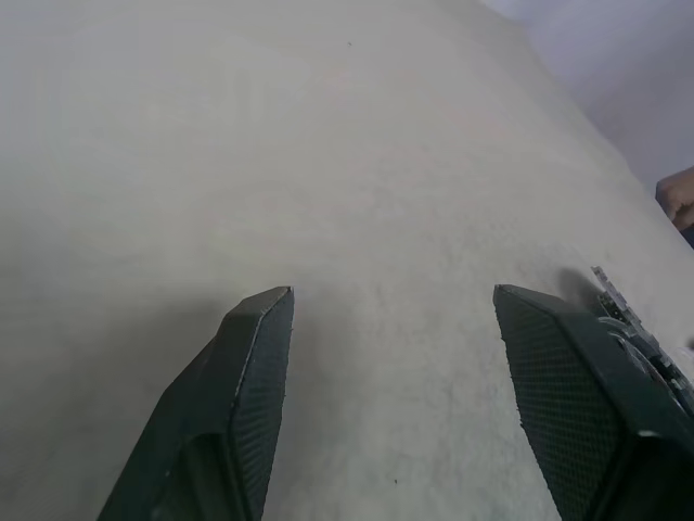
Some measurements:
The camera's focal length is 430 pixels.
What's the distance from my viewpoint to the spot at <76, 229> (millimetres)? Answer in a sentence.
The picture puts the spot at <76, 229> at a depth of 106 millimeters.
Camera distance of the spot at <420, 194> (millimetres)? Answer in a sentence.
The camera sees the spot at <420, 194> at a depth of 207 millimeters.
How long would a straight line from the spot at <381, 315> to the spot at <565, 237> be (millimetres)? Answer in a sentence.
The real-world distance between the spot at <381, 315> and the spot at <565, 237> is approximately 203 millimeters.
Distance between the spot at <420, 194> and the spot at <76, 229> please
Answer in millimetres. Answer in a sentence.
The spot at <76, 229> lies at a distance from the spot at <420, 194> of about 146 millimeters.
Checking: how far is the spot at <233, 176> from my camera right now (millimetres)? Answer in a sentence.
The distance from the camera to the spot at <233, 176> is 144 millimeters.
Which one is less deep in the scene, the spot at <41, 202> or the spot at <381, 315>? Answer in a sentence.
Looking at the spot at <41, 202> and the spot at <381, 315>, the camera sits closer to the spot at <41, 202>.
